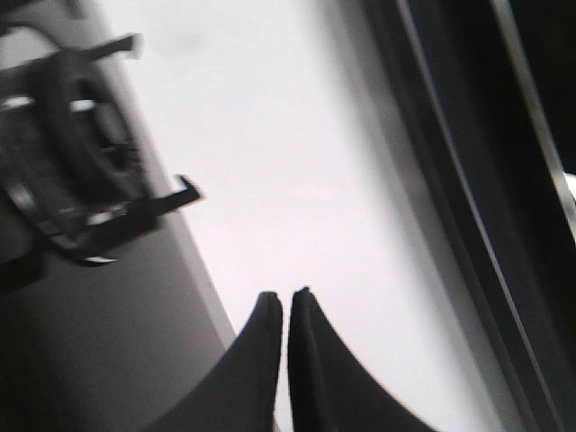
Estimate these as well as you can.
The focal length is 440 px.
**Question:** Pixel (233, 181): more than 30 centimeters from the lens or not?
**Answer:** yes

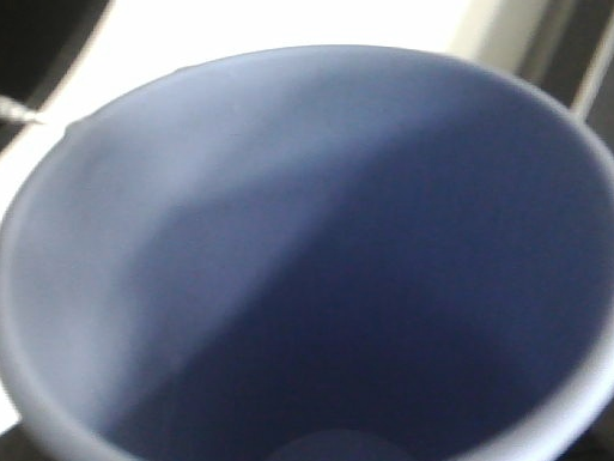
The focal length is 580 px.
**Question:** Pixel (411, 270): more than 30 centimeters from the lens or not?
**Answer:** no

